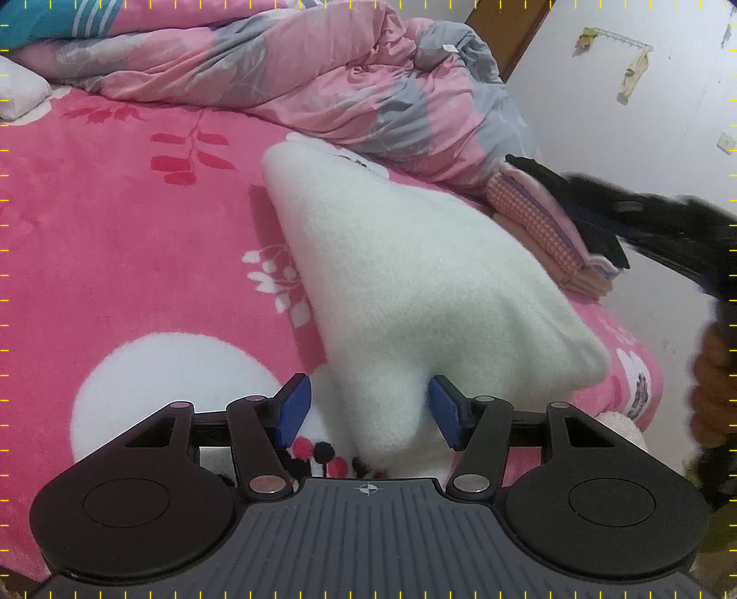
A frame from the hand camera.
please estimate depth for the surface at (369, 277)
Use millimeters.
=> Looks like 152 mm.
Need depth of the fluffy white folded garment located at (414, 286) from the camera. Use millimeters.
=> It's roughly 144 mm from the lens.
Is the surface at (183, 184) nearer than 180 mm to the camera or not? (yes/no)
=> no
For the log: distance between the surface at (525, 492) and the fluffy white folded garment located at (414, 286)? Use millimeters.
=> I'd say 100 mm.
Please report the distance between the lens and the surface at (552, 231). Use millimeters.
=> It's about 575 mm away.
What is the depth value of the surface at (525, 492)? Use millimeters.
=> The surface at (525, 492) sits about 55 mm away.
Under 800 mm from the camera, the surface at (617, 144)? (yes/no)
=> no
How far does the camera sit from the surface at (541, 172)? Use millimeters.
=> It's 598 mm away.
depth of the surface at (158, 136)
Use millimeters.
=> Roughly 325 mm.
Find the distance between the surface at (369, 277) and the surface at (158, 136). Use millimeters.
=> 362 mm
